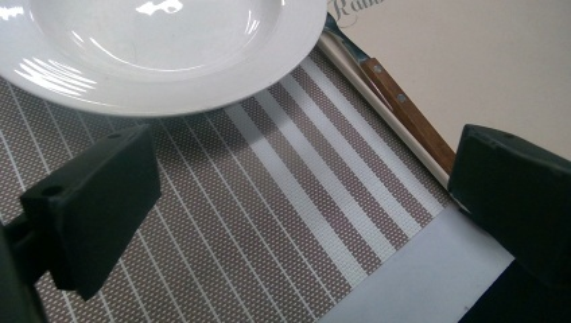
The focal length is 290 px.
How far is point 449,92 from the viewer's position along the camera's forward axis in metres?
0.22

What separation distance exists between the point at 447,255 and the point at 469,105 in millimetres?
117

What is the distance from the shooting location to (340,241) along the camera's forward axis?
161mm

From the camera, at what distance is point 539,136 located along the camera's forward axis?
21.4 centimetres

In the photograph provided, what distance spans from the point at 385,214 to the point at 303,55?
0.10 metres

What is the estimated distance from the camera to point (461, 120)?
0.21 m

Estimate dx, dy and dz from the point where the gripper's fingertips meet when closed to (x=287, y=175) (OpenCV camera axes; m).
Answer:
(-0.004, 0.013, 0.066)

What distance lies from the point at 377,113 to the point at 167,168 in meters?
0.14

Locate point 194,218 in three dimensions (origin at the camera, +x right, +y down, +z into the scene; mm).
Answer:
(-48, 30, 155)

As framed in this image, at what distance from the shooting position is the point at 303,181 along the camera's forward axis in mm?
174

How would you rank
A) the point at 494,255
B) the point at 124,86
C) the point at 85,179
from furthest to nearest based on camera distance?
the point at 494,255 > the point at 124,86 > the point at 85,179

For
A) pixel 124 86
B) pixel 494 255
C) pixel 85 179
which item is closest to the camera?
pixel 85 179

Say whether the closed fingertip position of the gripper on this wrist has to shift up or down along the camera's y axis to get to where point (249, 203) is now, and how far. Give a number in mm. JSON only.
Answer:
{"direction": "down", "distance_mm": 28}

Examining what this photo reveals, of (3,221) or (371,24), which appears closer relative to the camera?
(3,221)

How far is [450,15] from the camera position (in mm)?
259

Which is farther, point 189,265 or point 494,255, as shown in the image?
point 494,255

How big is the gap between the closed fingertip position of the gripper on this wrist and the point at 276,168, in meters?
0.07

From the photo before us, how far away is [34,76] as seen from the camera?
14.0 centimetres

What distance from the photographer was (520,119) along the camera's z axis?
219 mm

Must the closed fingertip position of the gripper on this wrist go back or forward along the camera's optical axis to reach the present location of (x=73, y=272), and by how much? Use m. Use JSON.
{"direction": "back", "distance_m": 0.051}

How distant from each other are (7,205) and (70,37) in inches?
4.19

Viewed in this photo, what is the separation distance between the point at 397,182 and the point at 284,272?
0.09m

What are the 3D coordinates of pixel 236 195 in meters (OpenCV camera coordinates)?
(-0.028, 0.019, 0.164)

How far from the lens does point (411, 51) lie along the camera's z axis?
9.16 inches

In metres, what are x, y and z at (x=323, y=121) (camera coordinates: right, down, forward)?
(0.026, -0.027, 0.196)

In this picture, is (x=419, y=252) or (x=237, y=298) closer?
(x=237, y=298)

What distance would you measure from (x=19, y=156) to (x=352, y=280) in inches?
7.37
